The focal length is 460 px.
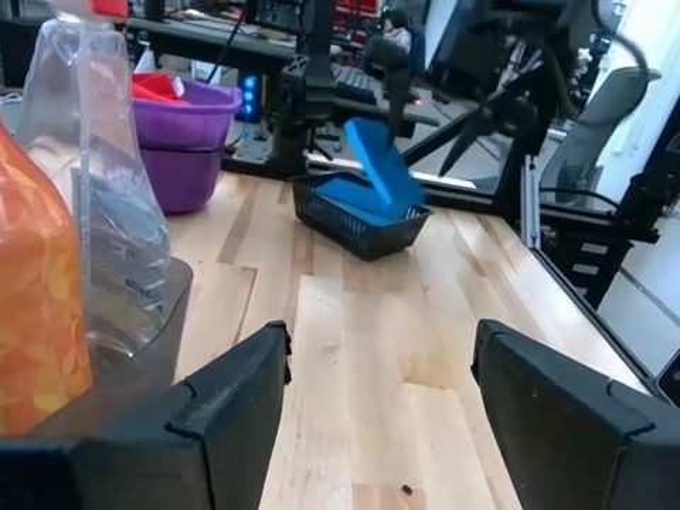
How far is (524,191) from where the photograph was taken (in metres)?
0.709

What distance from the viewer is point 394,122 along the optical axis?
0.486 metres

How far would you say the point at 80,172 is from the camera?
23.8 centimetres

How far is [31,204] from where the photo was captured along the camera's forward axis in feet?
0.669

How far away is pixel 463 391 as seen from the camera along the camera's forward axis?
1.173 feet

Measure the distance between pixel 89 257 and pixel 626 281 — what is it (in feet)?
10.461

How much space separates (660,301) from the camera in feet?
8.629

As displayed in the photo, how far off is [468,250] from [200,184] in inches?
13.85

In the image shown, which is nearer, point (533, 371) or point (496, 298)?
point (533, 371)

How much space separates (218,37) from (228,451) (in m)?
1.212

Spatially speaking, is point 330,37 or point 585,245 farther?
point 585,245

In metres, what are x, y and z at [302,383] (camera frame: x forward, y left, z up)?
(0.337, 0.028, -0.094)

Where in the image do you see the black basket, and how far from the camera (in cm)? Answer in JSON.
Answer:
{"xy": [366, 225], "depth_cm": 50.5}

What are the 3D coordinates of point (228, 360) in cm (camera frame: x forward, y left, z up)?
(8.3, 2.0, -1.9)

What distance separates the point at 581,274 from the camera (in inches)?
31.67

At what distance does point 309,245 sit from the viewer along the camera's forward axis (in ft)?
1.773

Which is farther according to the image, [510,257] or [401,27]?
[510,257]

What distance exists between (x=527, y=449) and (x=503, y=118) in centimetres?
43.6
